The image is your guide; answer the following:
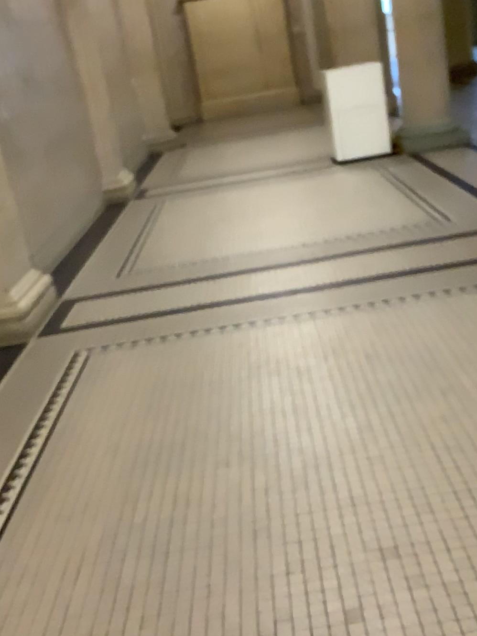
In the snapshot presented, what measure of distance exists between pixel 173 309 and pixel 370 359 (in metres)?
1.48

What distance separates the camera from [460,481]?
2.44 metres

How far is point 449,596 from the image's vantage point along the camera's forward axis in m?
2.00

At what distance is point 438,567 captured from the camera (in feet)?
6.89

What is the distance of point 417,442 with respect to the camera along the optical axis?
106 inches

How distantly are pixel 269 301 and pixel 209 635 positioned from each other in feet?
8.30

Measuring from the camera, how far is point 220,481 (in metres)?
2.70

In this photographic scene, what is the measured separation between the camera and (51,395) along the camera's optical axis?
12.1 ft

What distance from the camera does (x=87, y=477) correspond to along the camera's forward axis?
2.88 metres

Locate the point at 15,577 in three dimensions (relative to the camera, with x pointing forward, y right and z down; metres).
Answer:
(2.40, -0.67, 0.78)

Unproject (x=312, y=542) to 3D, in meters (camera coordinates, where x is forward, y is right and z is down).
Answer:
(2.30, 0.22, 0.65)

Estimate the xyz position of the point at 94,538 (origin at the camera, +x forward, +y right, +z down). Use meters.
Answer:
(2.51, -0.45, 0.69)

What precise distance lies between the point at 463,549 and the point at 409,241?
3.03 metres

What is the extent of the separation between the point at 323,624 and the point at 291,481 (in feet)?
2.21

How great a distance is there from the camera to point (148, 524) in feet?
8.32

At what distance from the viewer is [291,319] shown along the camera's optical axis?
407cm
